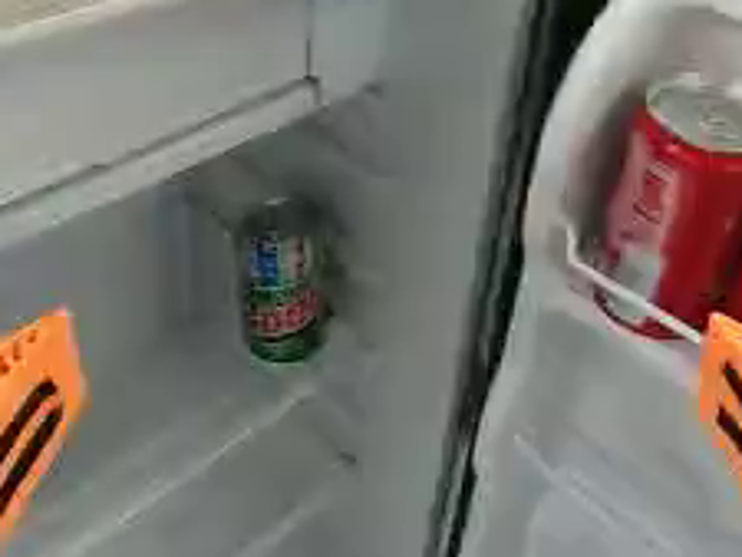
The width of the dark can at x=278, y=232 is 6 cm.
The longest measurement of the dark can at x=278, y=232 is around 12 cm.
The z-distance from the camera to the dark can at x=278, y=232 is 54 cm.
